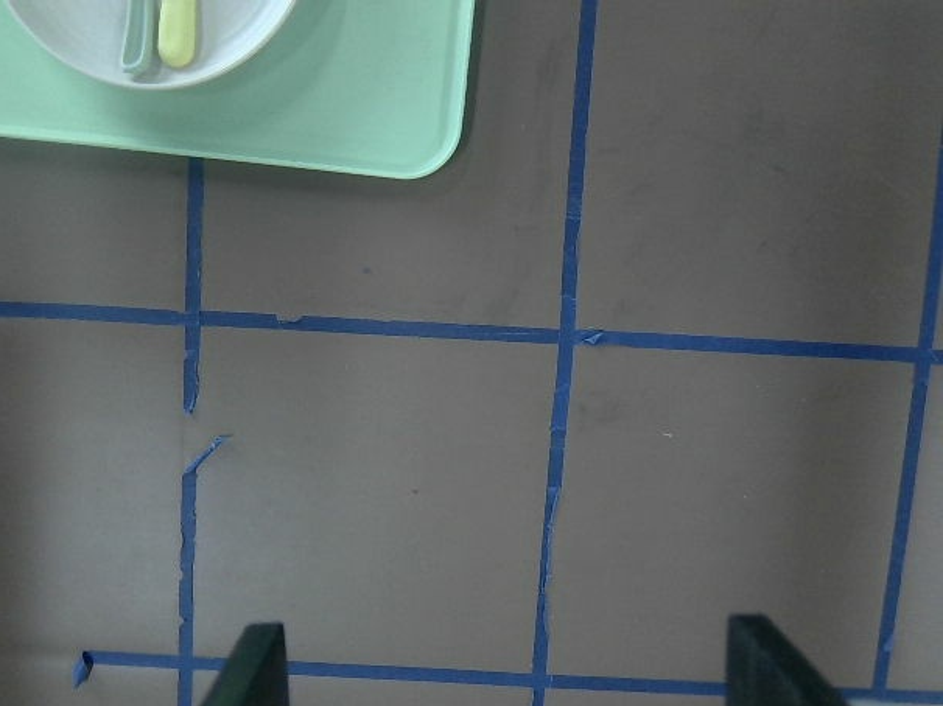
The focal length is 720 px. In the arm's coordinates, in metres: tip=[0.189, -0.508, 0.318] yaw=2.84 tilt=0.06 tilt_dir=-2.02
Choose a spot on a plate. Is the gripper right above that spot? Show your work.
Plate: at (245, 33)
Going straight down, the gripper lands at: (466, 441)
Offset right in the picture ~ -0.133 m
Offset up in the picture ~ 0.260 m
Picture right, in the arm's axes = (cos(yaw), sin(yaw)) = (cos(2.84), sin(2.84)) = (-0.955, 0.297)
Picture up, in the arm's axes = (-sin(yaw), cos(yaw)) = (-0.297, -0.955)
Move = offset right * picture right + offset up * picture up = -0.133 * (-0.955, 0.297) + 0.260 * (-0.297, -0.955) = (0.050, -0.288) m
New position = tip + move = (0.189, -0.508) + (0.050, -0.288) = (0.239, -0.796) m
Distance to move = sqrt(0.050**2 + (-0.288)**2) = 0.292 m
Lined up (within 0.02 m)? 0.292 >= 0.02, so no
